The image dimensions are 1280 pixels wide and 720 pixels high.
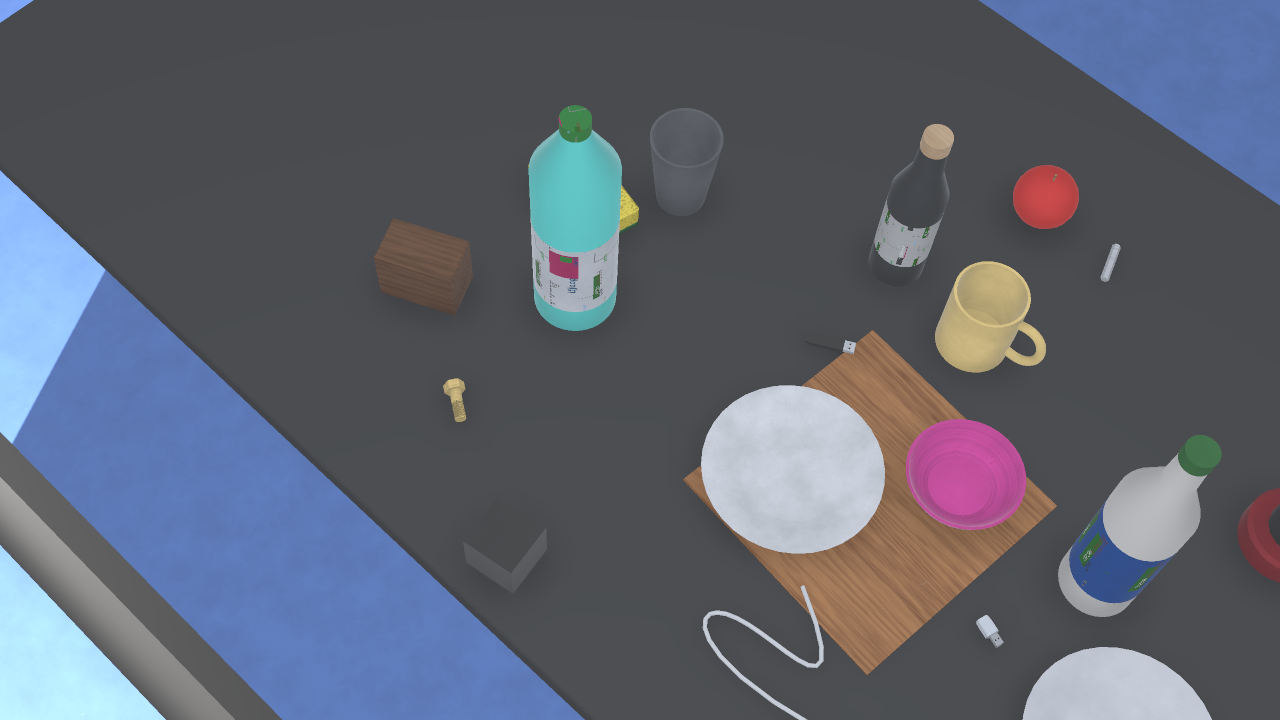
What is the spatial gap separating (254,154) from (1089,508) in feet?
3.205

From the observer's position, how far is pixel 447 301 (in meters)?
1.654

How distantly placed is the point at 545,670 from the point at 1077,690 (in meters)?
0.505

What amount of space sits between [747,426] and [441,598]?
958mm

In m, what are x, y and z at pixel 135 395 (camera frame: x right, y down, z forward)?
(-0.820, 0.058, 2.569)

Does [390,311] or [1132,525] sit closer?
[1132,525]

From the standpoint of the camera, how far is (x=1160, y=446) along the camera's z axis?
1634mm

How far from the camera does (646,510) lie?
1579mm

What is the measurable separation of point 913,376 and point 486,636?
989mm

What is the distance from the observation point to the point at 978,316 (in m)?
1.695

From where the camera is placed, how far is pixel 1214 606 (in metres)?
1.553

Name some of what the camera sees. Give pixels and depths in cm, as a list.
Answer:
- bolt (456, 397): 161.4 cm

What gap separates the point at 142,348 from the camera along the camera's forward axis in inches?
102.78

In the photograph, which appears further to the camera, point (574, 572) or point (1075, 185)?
point (1075, 185)

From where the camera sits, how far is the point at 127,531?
245.8cm

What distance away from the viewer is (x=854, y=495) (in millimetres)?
1582

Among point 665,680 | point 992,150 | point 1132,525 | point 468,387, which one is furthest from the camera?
point 992,150

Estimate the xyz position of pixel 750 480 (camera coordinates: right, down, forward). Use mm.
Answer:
(111, 121, 1592)
